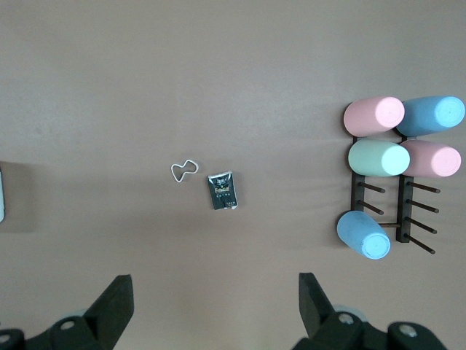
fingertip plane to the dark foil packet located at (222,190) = 43.2 centimetres
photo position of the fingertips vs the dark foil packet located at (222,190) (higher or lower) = lower
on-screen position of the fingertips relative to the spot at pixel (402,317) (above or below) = above
